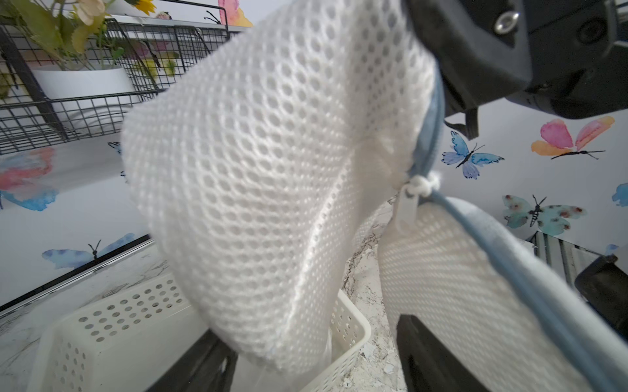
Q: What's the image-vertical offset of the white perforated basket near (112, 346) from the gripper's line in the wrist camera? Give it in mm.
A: down by 239 mm
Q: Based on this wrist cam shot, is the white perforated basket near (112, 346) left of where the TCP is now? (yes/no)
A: yes
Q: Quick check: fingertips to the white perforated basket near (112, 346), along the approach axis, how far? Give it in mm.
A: roughly 136 mm
